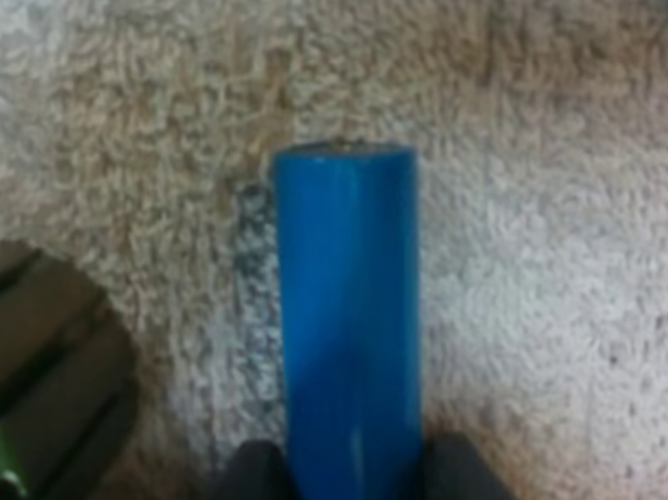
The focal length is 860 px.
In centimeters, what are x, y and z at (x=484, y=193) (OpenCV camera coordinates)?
(2.0, -0.7, 11.3)

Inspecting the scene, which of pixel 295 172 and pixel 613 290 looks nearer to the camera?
pixel 295 172

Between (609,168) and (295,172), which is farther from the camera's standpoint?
(609,168)

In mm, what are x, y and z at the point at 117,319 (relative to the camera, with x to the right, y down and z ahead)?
(-29, 9, 116)

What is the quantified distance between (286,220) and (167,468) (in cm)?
5.1

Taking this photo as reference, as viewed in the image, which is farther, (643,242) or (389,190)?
(643,242)

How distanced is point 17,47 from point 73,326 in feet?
0.12

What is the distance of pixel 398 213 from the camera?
0.09 meters

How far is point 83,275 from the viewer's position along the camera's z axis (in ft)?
0.37

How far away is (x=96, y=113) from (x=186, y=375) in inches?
1.47

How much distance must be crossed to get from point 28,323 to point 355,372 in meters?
0.04

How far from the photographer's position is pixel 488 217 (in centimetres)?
11.4

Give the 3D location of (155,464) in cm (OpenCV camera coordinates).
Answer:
(-2.5, 3.0, 12.1)

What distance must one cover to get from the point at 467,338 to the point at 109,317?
4.8 centimetres

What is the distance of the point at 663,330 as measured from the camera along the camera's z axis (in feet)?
0.39

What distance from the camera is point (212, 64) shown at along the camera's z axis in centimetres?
11.0

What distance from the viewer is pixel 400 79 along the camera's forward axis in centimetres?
11.0

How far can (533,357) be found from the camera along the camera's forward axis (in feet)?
0.39

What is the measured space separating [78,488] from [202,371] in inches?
1.08

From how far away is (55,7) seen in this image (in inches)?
4.25

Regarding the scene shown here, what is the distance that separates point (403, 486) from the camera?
9.2 centimetres
